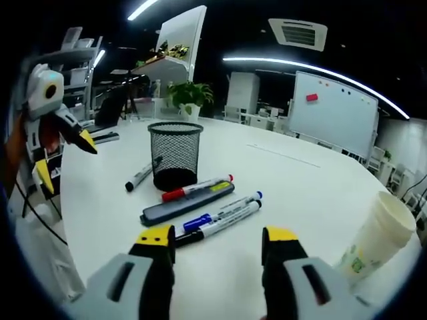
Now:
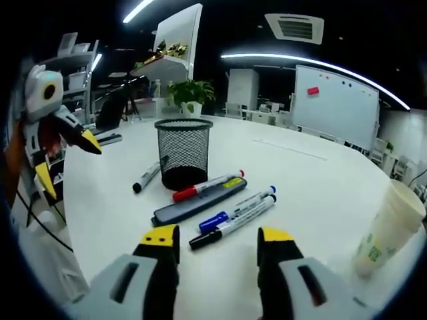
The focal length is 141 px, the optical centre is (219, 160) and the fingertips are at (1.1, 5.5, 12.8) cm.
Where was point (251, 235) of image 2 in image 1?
[232, 237]
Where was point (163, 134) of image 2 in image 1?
[155, 137]
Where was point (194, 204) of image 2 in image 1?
[181, 205]
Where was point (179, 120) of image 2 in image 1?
[172, 123]
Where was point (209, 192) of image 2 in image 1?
[196, 194]
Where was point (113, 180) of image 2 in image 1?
[108, 178]
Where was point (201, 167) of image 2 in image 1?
[191, 169]
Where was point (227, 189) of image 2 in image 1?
[214, 192]
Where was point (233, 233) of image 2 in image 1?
[216, 234]
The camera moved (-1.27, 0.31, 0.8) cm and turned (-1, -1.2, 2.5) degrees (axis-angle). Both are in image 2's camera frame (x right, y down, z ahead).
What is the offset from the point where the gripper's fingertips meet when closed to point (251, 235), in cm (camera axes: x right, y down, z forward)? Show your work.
Same point in image 1: (232, 237)
Lens distortion: too large to triangulate
Depth ≈ 13.8 cm
Right of the camera ≈ 3.5 cm
Down from the camera ≈ 8.4 cm
Offset = (right, down, depth) - fingertips = (3.5, 8.4, 13.8) - (1.1, 5.5, 12.8) = (2.4, 2.9, 1.0) cm
Would the fingertips close on that exact spot? no
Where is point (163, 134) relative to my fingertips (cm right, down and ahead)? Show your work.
Same point in image 1: (155, 137)
Lens distortion: small
Corrected for the turn = (155, 137) rotated by (1, 1.2, -2.5) degrees = (157, 137)
Disparity in x = 157 - 163 = -6 px, too small to triangulate
Depth ≈ 17.1 cm
Right of the camera ≈ -7.3 cm
Down from the camera ≈ -3.4 cm
Offset = (right, down, depth) - fingertips = (-7.3, -3.4, 17.1) - (1.1, 5.5, 12.8) = (-8.4, -8.9, 4.3) cm
Would the fingertips close on that exact spot? no
